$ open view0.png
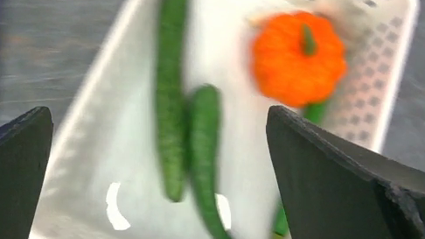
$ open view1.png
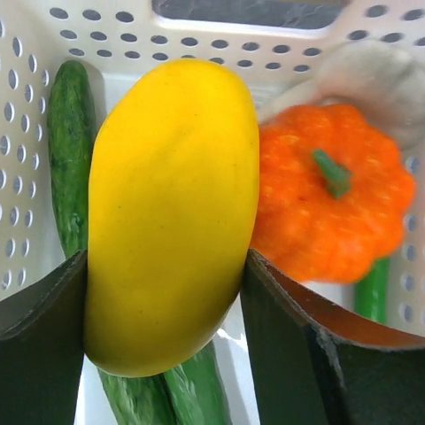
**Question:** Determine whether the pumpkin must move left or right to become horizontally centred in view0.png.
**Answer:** left

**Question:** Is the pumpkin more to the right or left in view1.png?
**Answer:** right

